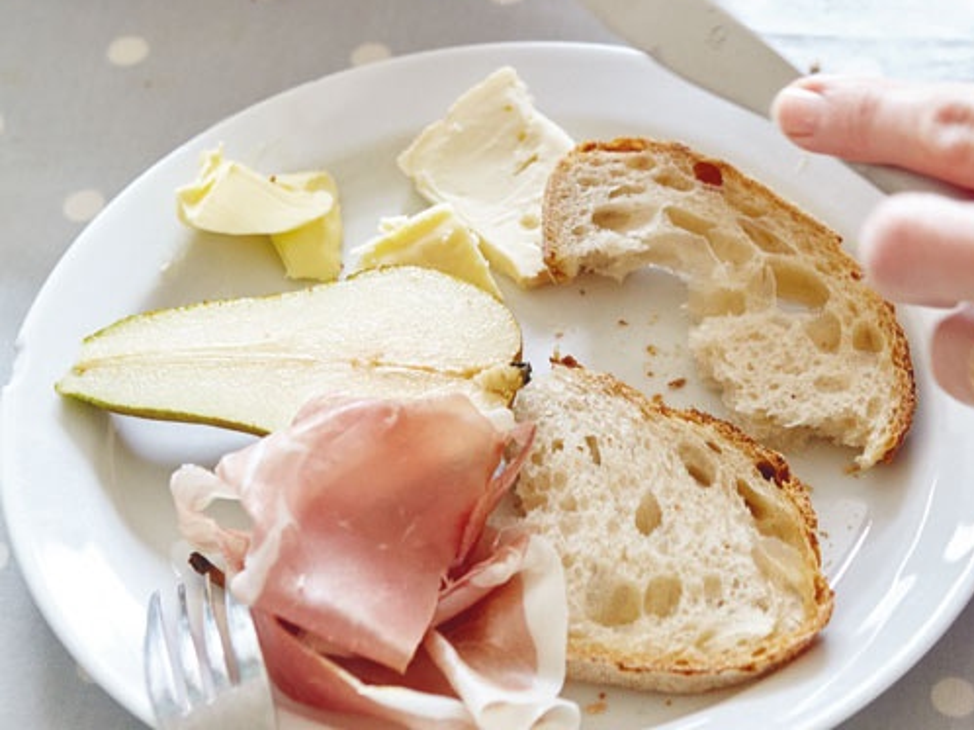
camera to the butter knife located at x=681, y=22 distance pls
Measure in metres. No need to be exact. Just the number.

0.56

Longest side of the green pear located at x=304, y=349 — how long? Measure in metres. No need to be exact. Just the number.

0.11

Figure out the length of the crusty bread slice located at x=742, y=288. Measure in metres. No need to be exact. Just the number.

0.11

